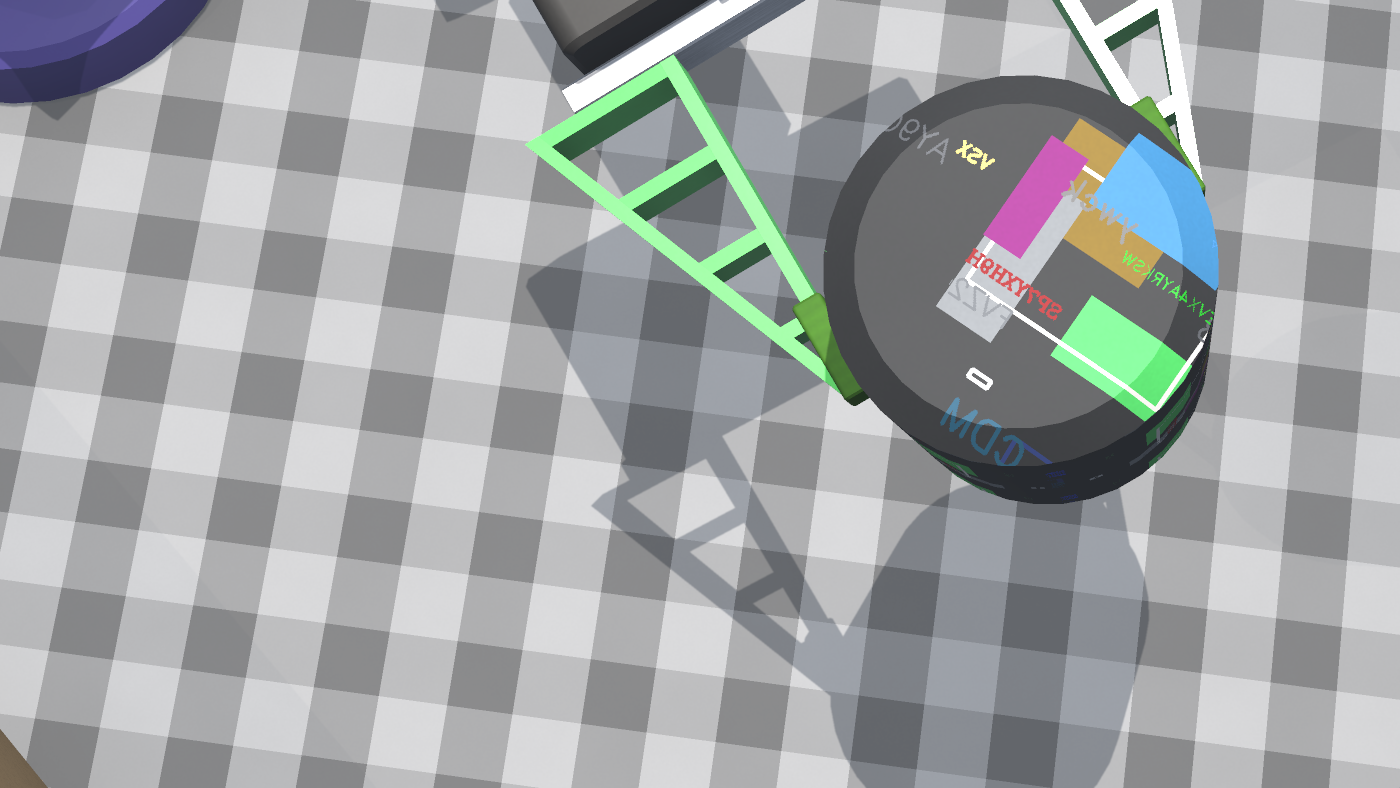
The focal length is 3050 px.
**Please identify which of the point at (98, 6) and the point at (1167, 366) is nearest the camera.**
point at (1167, 366)

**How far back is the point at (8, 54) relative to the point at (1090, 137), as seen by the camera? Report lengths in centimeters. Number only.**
41.5

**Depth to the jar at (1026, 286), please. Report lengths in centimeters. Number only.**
51.4

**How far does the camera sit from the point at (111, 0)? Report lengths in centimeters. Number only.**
93.5

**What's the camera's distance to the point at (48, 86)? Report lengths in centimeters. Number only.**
94.9

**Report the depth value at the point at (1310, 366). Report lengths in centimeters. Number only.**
93.5

